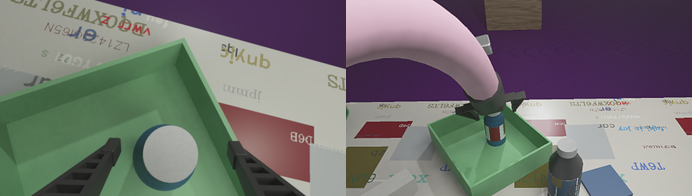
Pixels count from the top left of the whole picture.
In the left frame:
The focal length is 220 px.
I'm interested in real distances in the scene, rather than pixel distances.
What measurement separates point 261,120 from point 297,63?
91mm

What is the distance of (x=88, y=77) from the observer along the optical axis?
177 millimetres

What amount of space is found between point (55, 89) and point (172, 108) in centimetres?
10.4

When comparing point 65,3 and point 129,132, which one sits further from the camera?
point 65,3

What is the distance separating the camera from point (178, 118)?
0.710ft

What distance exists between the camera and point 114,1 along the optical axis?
119.1 cm

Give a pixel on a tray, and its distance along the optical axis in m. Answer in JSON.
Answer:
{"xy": [116, 109], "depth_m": 0.210}

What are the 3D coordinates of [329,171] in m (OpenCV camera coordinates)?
(0.161, 0.075, 0.225)

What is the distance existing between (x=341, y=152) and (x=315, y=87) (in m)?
0.075

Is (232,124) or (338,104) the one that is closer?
(232,124)

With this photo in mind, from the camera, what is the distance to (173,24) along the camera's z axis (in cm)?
25.4

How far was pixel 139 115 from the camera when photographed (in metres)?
0.212

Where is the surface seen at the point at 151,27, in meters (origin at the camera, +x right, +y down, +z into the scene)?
(-0.025, -0.079, 0.248)

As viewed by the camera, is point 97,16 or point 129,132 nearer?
point 129,132

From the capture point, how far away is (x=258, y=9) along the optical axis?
1323mm

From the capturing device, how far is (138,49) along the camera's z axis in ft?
0.777

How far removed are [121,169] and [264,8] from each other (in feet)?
4.663

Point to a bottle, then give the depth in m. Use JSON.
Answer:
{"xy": [165, 157], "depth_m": 0.117}

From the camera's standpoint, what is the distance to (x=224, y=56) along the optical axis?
9.85 inches
